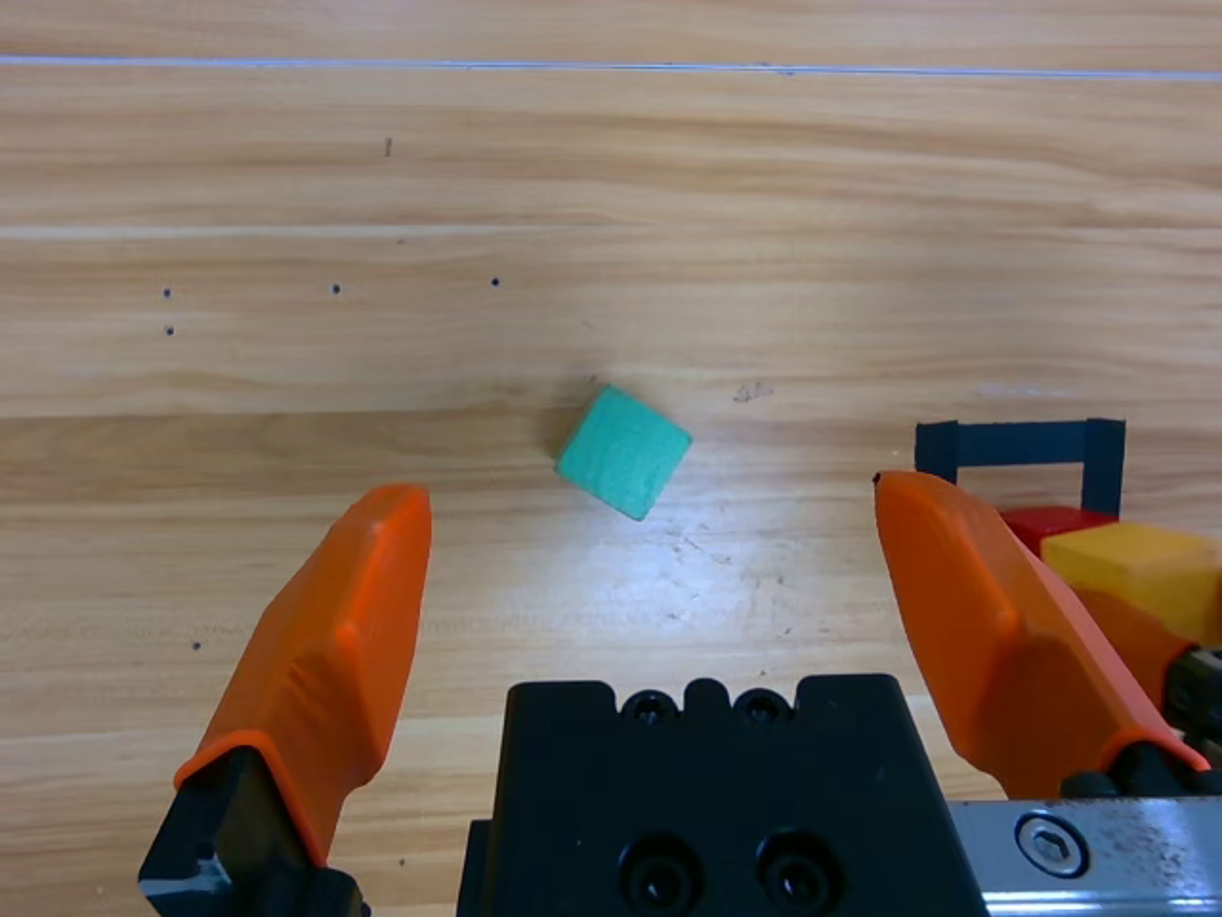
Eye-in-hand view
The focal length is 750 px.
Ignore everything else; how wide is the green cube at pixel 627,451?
1.6 in
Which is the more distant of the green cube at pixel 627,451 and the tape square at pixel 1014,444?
the tape square
